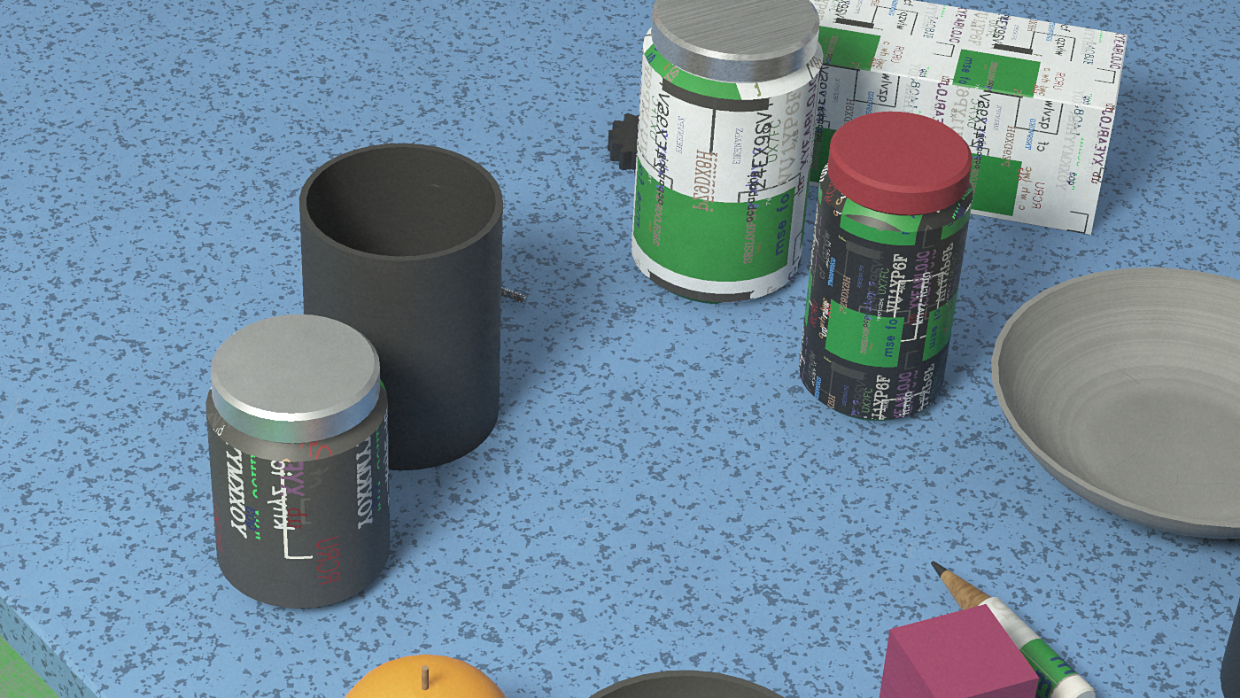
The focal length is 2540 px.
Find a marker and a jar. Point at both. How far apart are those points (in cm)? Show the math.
Marker: at (1025, 639), depth ≈ 100.4 cm
Jar: at (725, 145), depth ≈ 113.0 cm
Difference in the image plane ≈ 23.5 cm
Depth difference = 113.0 - 100.4 = 12.6 cm
Total distance = √(difference in the image plane² + depth difference²) = √(23.5² + 12.6²) = 26.7 cm
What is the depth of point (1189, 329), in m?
1.165
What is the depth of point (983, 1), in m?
1.422
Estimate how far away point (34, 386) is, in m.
1.124
